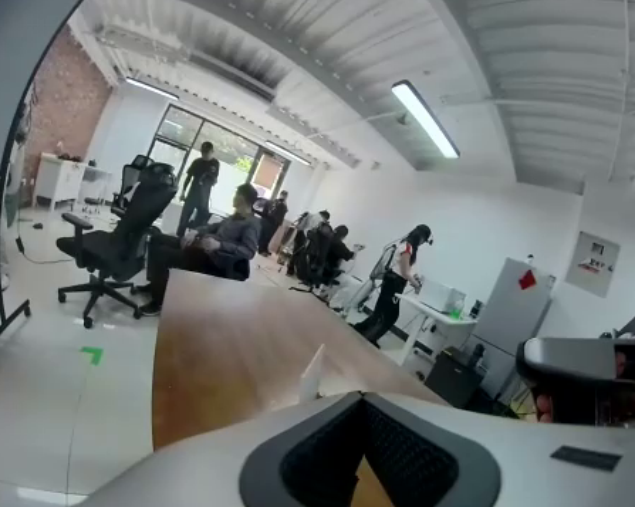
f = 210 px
Prompt: Which of these two is further from the camera: the spot at (317,196), the spot at (496,213)?
Response: spot at (317,196)

Prompt: Is the spot at (276,307) nearer to the point the photo was taken from than the spot at (243,229)?
Response: Yes

Prompt: Tell me: the spot at (235,98) or the spot at (287,168), which is nearer the camera?
Response: spot at (235,98)

Prompt: Is the gap between the camera and the spot at (357,235) smaller than 800 centimetres?
Response: Yes

